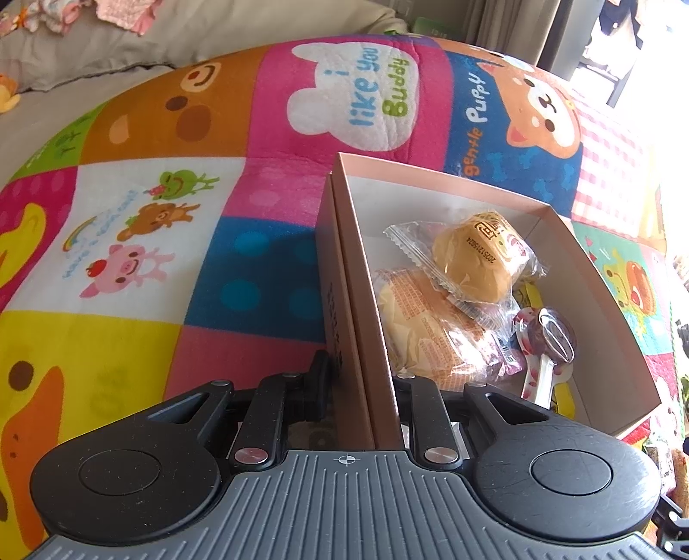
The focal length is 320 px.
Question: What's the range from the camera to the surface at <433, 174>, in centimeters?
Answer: 20.8 centimeters

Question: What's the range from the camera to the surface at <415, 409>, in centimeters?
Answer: 8.0 centimeters

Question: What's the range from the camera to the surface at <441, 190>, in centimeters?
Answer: 21.6 centimeters

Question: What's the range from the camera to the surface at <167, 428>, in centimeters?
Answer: 6.4 centimeters

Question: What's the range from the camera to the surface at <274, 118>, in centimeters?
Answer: 27.7 centimeters

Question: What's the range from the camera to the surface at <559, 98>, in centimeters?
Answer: 30.6 centimeters

